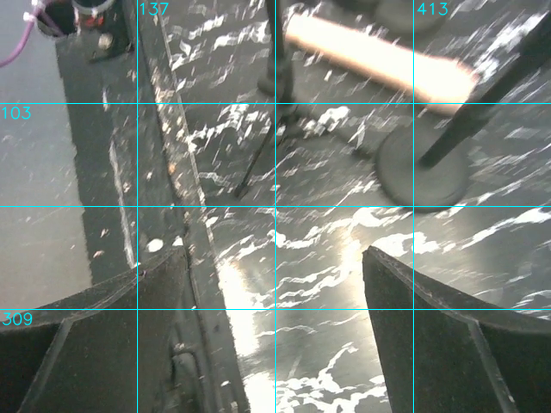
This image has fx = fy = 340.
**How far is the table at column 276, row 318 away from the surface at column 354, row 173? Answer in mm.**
190 mm

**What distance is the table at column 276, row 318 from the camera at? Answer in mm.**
373 mm

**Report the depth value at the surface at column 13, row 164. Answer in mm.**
450 mm

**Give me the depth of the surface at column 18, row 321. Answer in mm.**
68 mm

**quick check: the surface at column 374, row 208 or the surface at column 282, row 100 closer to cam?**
the surface at column 282, row 100

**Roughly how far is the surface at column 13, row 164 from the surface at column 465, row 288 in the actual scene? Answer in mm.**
583 mm

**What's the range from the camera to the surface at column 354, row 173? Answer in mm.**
400 mm

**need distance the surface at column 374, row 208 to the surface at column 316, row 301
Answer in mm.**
126 mm

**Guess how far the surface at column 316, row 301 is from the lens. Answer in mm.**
373 mm

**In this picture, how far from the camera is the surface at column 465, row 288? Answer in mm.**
361 mm

